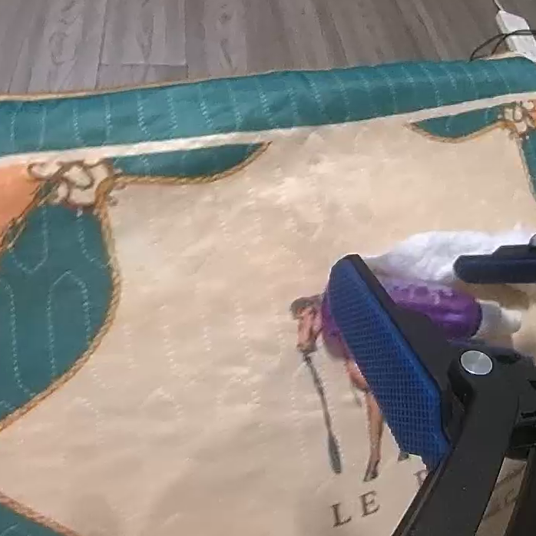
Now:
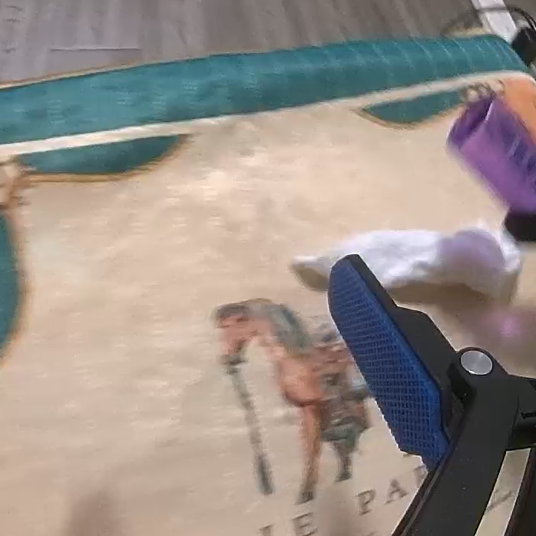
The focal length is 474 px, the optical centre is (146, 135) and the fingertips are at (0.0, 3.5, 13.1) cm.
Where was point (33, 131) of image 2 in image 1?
[119, 136]
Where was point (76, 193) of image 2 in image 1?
[162, 195]
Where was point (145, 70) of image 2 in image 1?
[220, 83]
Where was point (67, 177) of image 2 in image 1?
[154, 180]
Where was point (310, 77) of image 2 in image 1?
[368, 93]
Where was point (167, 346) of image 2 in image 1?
[248, 336]
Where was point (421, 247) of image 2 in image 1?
[468, 247]
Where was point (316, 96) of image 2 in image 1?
[374, 111]
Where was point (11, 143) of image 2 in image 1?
[99, 147]
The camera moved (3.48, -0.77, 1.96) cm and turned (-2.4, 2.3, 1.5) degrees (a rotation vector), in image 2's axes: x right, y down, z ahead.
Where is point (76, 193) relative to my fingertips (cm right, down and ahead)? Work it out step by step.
In image 1: (162, 195)
Lens distortion: small
With the camera's turn undone = (162, 195) rotated by (2.4, -2.3, -1.5) degrees = (144, 175)
Disparity in x = 144 - 76 = 68 px
Pixels from centre = 144 - 146 = -2 px
Depth = (focal length * move right - pixels from centre * move ahead) / disparity = (474 * 3.48 - (-2) * 1.96) / 68 = (1649.52 - (-3.92)) / 68 = 1653.44 / 68 = 24.3 cm
Right of the camera = (x - centre x) * depth / focal length = (76 - 146) * 24.3 / 474 = -3.6 cm
Down from the camera = (y - centre y) * depth / focal length = (193 - 135) * 24.3 / 474 = 3.0 cm
From the fingertips = (right, down, depth) - fingertips = (-3.6, 3.0, 24.3) - (0.0, 3.5, 13.1) = (-3.6, -0.5, 11.2) cm
Would closing now pinch that exact spot? no
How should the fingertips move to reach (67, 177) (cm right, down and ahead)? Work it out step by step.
In image 1: (154, 180)
Lens distortion: small
With the camera's turn undone = (154, 180) rotated by (2.4, -2.3, -1.5) degrees = (136, 160)
Disparity in x = 136 - 67 = 69 px
Pixels from centre = 136 - 146 = -10 px
Depth = (focal length * move right - pixels from centre * move ahead) / disparity = (474 * 3.48 - (-10) * 1.96) / 69 = (1649.52 - (-19.6)) / 69 = 1669.12 / 69 = 24.2 cm
Right of the camera = (x - centre x) * depth / focal length = (67 - 146) * 24.2 / 474 = -4.0 cm
Down from the camera = (y - centre y) * depth / focal length = (177 - 135) * 24.2 / 474 = 2.1 cm
From the fingertips = (right, down, depth) - fingertips = (-4.0, 2.1, 24.2) - (0.0, 3.5, 13.1) = (-4.0, -1.4, 11.1) cm
Would closing now pinch that exact spot? no
